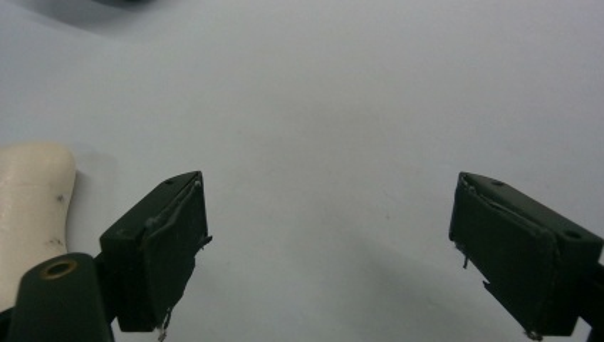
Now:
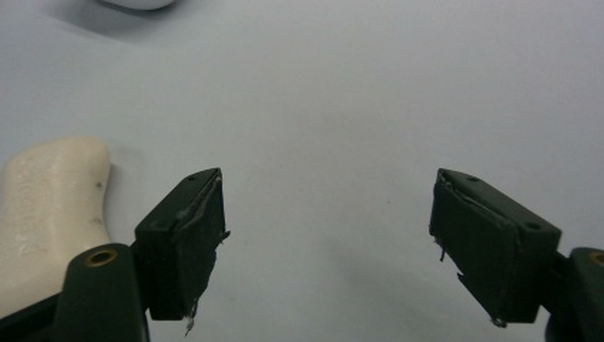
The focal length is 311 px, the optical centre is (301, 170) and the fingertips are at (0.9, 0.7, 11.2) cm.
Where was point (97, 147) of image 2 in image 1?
[59, 155]
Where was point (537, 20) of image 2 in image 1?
[542, 17]
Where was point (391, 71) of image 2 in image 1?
[389, 70]
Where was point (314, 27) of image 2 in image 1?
[306, 22]
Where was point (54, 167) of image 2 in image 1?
[7, 179]
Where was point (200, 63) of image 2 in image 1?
[182, 59]
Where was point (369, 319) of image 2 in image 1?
out of view
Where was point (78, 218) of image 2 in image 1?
[32, 239]
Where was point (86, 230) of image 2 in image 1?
[41, 253]
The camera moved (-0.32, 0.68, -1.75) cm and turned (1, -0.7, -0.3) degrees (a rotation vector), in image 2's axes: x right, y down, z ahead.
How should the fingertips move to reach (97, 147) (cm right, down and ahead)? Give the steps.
Match in image 1: (59, 155)
Lens distortion: small
Corrected for the turn = (59, 155) rotated by (-1, 0.7, 0.3) degrees = (65, 159)
Parallax in x = 65 - 97 = -32 px
Pixels from centre = 65 - 301 = -236 px
Depth = (focal length · move right - pixels from centre · move ahead) / parallax = (311 · (-0.32) - (-236) · (-1.75)) / (-32) = (-99.52 - 413) / (-32) = -512.52 / (-32) = 16.0 cm
Right of the camera = (x - centre x) · depth / focal length = (97 - 301) · 16.0 / 311 = -10.5 cm
Down from the camera = (y - centre y) · depth / focal length = (147 - 170) · 16.0 / 311 = -1.2 cm
Offset = (right, down, depth) - fingertips = (-10.5, -1.2, 16.0) - (0.9, 0.7, 11.2) = (-11.4, -1.9, 4.8) cm
Between the fingers? no
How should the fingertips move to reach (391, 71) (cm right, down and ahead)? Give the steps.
Match in image 1: (389, 70)
Lens distortion: small
Corrected for the turn = (389, 70) rotated by (-1, 0.7, 0.3) degrees = (393, 76)
Parallax in y = 76 - 71 = 5 px, too small to triangulate
Depth by eye ≈ 21.3 cm
Right of the camera = (x - centre x) · depth / focal length = (391 - 301) · 21.3 / 311 = 6.2 cm
Down from the camera = (y - centre y) · depth / focal length = (71 - 170) · 21.3 / 311 = -6.8 cm
Offset = (right, down, depth) - fingertips = (6.2, -6.8, 21.3) - (0.9, 0.7, 11.2) = (5.3, -7.5, 10.1) cm
Between the fingers? no
